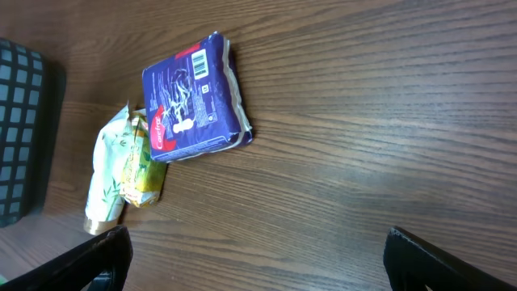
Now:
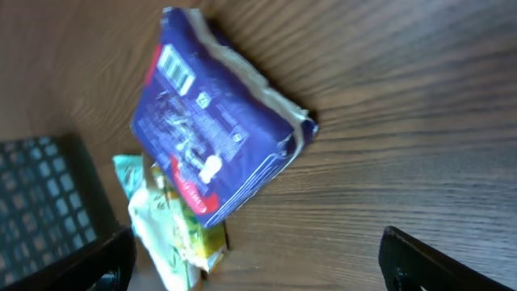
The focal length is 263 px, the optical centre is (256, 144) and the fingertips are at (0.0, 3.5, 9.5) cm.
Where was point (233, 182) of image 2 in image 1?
[192, 140]
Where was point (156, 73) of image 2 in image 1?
[188, 58]
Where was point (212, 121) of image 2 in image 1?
[202, 102]
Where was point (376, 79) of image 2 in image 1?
[308, 115]
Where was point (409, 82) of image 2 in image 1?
[321, 123]
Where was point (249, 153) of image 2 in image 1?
[211, 129]
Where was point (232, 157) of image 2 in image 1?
[201, 126]
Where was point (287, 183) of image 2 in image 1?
[233, 160]
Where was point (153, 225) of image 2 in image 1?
[110, 154]
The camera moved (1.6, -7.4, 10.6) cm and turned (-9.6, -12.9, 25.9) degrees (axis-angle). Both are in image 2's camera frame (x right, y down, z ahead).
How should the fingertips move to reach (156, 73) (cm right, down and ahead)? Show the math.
Match in image 1: (188, 58)
Lens distortion: small
Corrected for the turn = (188, 58) rotated by (9.6, 12.9, -25.9) degrees = (204, 40)
Parallax in x = 204 - 156 = 48 px
Pixels from centre = 204 - 256 = -52 px
Depth = (focal length * move right - pixels from centre * move ahead) / parallax = (263 * 1.6 - (-52) * 10.6) / 48 = (420.8 - (-551.2)) / 48 = 972 / 48 = 20.2 cm
Right of the camera = (x - centre x) * depth / focal length = (156 - 256) * 20.2 / 263 = -7.7 cm
Down from the camera = (y - centre y) * depth / focal length = (73 - 144) * 20.2 / 263 = -5.5 cm
From the fingertips = (right, down, depth) - fingertips = (-7.7, -5.5, 20.2) - (0.0, 3.5, 9.5) = (-7.7, -9.0, 10.7) cm
Between the fingers? no
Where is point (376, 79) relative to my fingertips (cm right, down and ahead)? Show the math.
Match in image 1: (308, 115)
Lens distortion: small
Corrected for the turn = (308, 115) rotated by (9.6, 12.9, -25.9) degrees = (344, 30)
Parallax in y = 30 - 79 = -49 px
Pixels from centre = 30 - 144 = -114 px
Depth = (focal length * move down - pixels from centre * move ahead) / parallax = (263 * (-7.4) - (-114) * 10.6) / (-49) = (-1946.2 - (-1208.4)) / (-49) = -737.8 / (-49) = 15.1 cm
Right of the camera = (x - centre x) * depth / focal length = (376 - 256) * 15.1 / 263 = 6.9 cm
Down from the camera = (y - centre y) * depth / focal length = (79 - 144) * 15.1 / 263 = -3.7 cm
From the fingertips = (right, down, depth) - fingertips = (6.9, -3.7, 15.1) - (0.0, 3.5, 9.5) = (6.9, -7.2, 5.6) cm
Between the fingers? no
